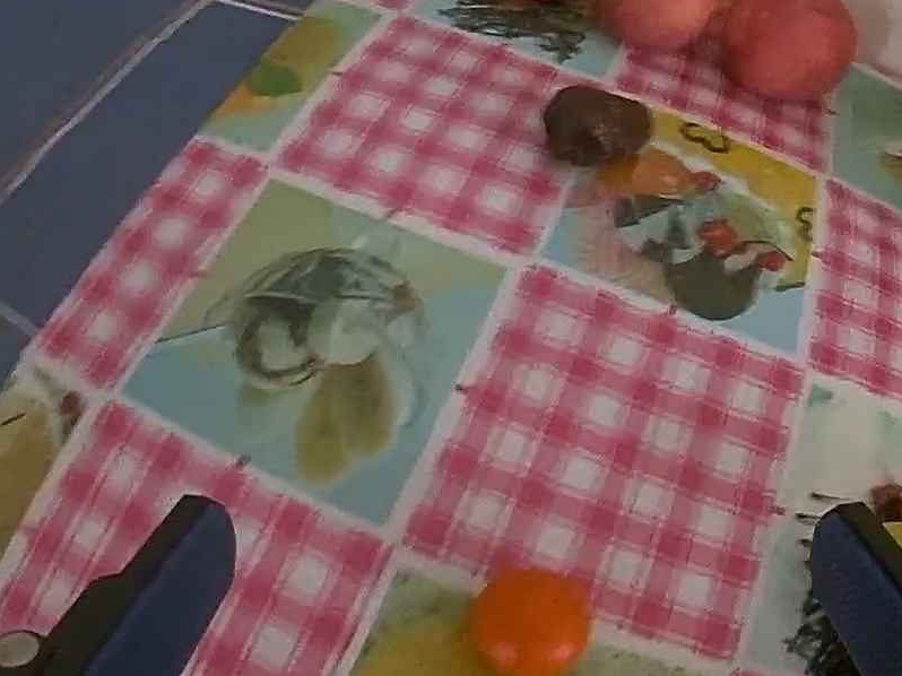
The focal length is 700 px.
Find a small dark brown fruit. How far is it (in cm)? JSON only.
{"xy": [590, 127], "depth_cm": 28.5}
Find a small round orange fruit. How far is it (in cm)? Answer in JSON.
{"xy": [527, 622], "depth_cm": 18.8}
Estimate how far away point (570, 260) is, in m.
0.285
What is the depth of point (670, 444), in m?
0.250
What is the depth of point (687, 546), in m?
0.231
